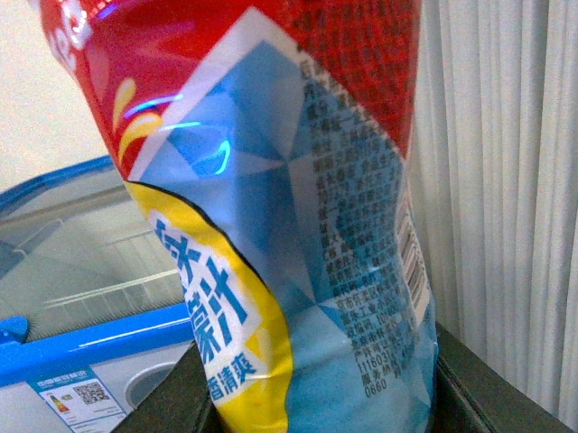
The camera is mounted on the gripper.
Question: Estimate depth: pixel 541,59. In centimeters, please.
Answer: 36.5

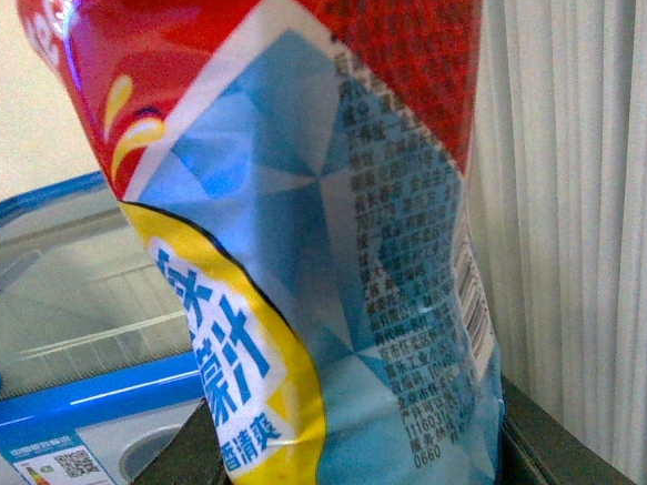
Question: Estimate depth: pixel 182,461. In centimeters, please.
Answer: 6.3

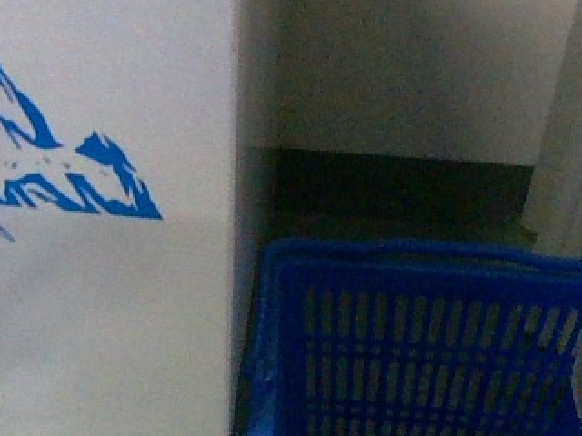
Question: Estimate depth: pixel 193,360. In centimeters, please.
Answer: 39.2

